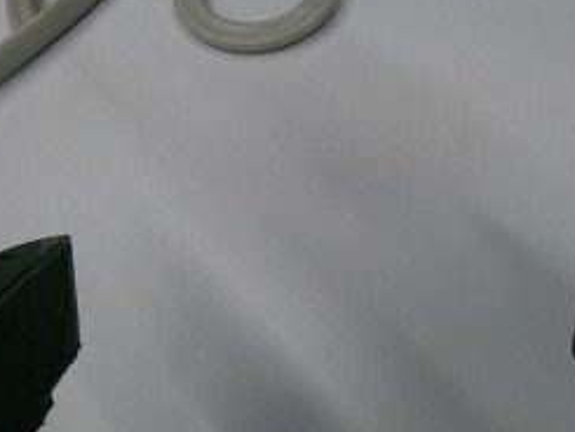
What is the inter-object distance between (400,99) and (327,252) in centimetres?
6.1

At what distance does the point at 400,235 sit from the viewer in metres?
0.148

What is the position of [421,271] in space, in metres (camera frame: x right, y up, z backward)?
(0.037, -0.015, -0.142)

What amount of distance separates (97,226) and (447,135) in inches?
4.45

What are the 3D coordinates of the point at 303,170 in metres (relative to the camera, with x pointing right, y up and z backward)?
(0.005, 0.014, -0.160)

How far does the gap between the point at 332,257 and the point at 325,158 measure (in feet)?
0.111

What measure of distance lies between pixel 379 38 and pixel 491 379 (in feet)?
0.396

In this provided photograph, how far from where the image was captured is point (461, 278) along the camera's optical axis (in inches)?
5.54

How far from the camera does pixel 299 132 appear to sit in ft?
0.548

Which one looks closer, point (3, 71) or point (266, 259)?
point (266, 259)

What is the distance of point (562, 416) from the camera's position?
0.403ft

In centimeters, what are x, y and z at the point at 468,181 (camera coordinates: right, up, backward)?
(5.4, 1.0, -15.5)

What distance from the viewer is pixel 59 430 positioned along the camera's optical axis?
0.127 metres

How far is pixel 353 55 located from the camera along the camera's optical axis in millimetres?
182

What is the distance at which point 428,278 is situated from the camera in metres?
0.141

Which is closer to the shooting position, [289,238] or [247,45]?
[289,238]

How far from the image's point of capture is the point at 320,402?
5.01 inches

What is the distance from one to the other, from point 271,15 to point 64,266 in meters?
0.144

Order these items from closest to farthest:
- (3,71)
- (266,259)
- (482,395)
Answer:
(482,395)
(266,259)
(3,71)

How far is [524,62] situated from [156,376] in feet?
0.511

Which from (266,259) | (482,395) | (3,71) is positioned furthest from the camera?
(3,71)

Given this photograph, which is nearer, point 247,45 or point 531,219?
point 531,219

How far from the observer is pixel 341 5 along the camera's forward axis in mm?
195
